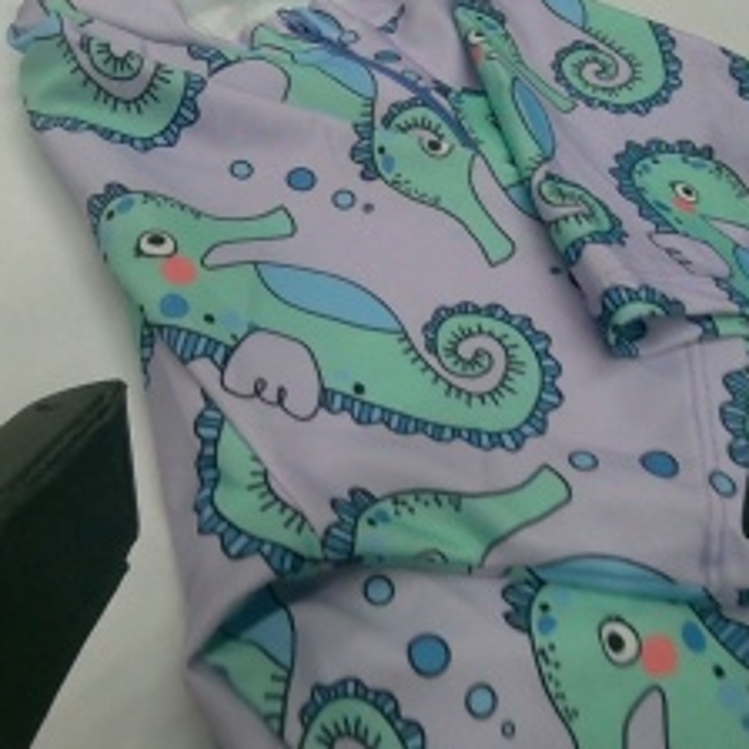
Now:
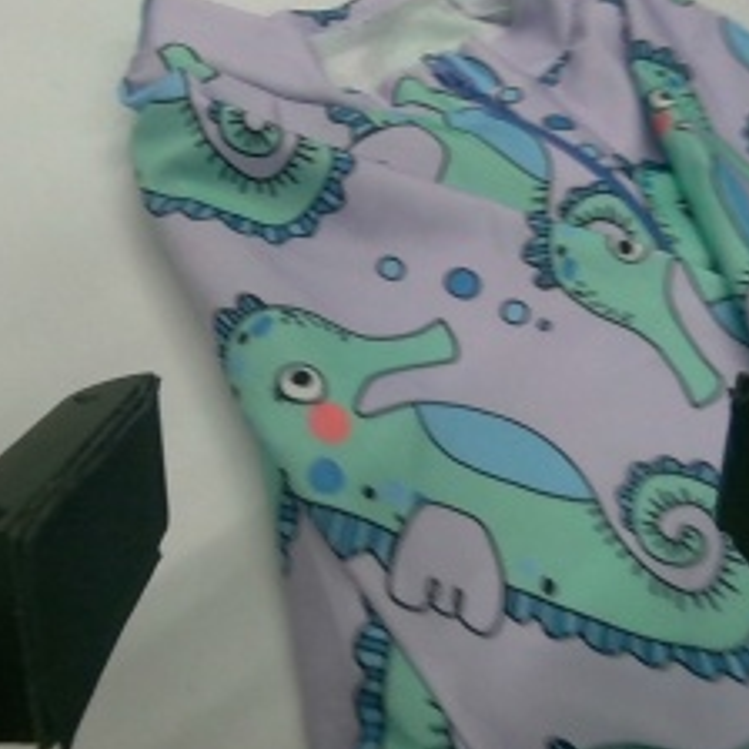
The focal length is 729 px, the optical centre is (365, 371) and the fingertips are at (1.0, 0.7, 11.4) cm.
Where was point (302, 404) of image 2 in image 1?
[157, 258]
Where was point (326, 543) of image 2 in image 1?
[172, 353]
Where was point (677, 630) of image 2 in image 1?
[463, 419]
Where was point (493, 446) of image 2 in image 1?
[319, 294]
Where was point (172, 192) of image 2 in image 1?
[52, 112]
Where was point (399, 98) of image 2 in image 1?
[255, 43]
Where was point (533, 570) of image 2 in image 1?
[347, 377]
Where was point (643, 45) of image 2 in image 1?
out of view
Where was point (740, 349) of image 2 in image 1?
[528, 220]
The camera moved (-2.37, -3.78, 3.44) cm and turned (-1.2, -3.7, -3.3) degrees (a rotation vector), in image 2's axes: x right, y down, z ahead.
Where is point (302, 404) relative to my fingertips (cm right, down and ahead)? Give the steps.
Same point in image 1: (157, 258)
Lens distortion: small
Without the rotation = (157, 258) rotated by (1.2, 3.7, 3.3) degrees = (214, 234)
Shift in y = 234 - 404 = -170 px
Pixels from centre = 234 - 371 = -137 px
Depth = (focal length × move down - pixels from centre × move ahead) / shift = (729 × (-3.78) - (-137) × 3.44) / (-170) = (-2755.62 - (-471.28)) / (-170) = -2284.34 / (-170) = 13.4 cm
Right of the camera = (x - centre x) × depth / focal length = (302 - 365) × 13.4 / 729 = -1.2 cm
Down from the camera = (y - centre y) × depth / focal length = (404 - 371) × 13.4 / 729 = 0.6 cm
Offset = (right, down, depth) - fingertips = (-1.2, 0.6, 13.4) - (1.0, 0.7, 11.4) = (-2.2, -0.1, 2.0) cm
Would closing now pinch that exact spot? no
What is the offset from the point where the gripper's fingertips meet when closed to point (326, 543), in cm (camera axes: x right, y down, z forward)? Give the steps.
Same point in image 1: (172, 353)
Lens distortion: small
Without the rotation = (172, 353) rotated by (1.2, 3.7, 3.3) degrees = (223, 329)
Shift in y = 329 - 543 = -214 px
Pixels from centre = 329 - 371 = -42 px
Depth = (focal length × move down - pixels from centre × move ahead) / shift = (729 × (-3.78) - (-42) × 3.44) / (-214) = (-2755.62 - (-144.48)) / (-214) = -2611.14 / (-214) = 12.2 cm
Right of the camera = (x - centre x) × depth / focal length = (326 - 365) × 12.2 / 729 = -0.7 cm
Down from the camera = (y - centre y) × depth / focal length = (543 - 371) × 12.2 / 729 = 2.9 cm
Offset = (right, down, depth) - fingertips = (-0.7, 2.9, 12.2) - (1.0, 0.7, 11.4) = (-1.7, 2.2, 0.8) cm
Would closing now pinch that exact spot? no
